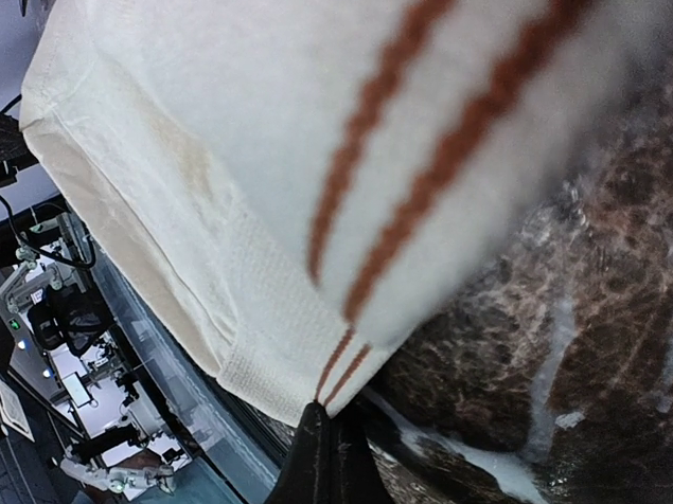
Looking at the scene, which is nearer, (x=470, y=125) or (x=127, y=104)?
(x=470, y=125)

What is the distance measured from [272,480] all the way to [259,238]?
206 mm

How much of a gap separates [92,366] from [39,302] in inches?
45.83

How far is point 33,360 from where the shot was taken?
2787 millimetres

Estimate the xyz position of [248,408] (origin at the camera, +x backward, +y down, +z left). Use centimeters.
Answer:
(-16.8, 7.9, 4.4)

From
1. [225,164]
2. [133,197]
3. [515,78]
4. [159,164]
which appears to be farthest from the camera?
[133,197]

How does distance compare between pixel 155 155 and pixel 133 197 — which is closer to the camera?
pixel 155 155

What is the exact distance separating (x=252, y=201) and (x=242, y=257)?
1.5 cm

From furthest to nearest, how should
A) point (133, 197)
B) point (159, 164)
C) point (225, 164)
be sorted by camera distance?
point (133, 197)
point (159, 164)
point (225, 164)

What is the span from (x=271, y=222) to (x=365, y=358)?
3.1 cm

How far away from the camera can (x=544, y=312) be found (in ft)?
0.14

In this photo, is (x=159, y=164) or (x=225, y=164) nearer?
(x=225, y=164)

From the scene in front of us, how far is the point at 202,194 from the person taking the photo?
76 millimetres

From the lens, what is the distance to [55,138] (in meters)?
0.13

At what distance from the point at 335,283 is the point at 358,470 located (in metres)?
0.04

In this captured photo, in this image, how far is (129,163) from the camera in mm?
102

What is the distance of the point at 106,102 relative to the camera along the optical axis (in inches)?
3.82

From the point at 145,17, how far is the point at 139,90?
2.1 cm

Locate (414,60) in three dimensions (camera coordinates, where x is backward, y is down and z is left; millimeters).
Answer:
(-37, -22, -9)

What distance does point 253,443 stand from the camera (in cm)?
20.0

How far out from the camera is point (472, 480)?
0.06 metres

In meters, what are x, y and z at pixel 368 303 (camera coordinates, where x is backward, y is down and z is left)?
(-0.060, 0.009, -0.005)

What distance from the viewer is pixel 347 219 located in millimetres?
54
